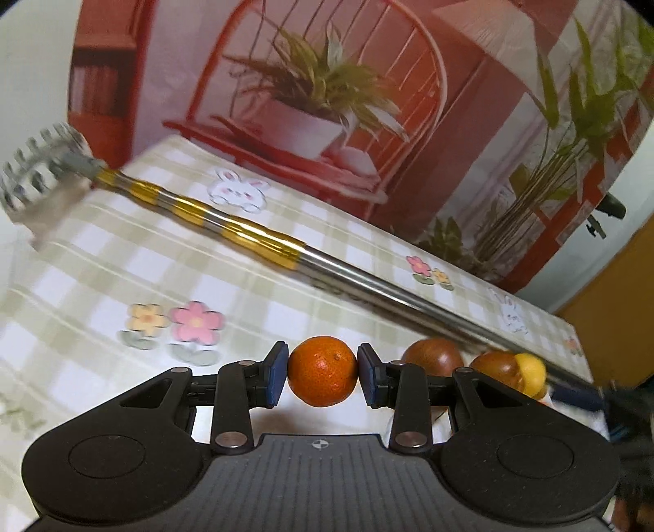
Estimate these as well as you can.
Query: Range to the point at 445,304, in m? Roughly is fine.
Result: The depth is 0.37 m.
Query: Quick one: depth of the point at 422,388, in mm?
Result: 84 mm.
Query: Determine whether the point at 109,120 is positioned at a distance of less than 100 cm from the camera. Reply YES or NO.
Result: YES
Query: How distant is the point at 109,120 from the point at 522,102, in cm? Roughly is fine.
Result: I get 79 cm.
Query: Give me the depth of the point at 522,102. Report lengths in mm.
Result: Close to 402 mm.
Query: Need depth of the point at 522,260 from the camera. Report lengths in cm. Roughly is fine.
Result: 66 cm or so.
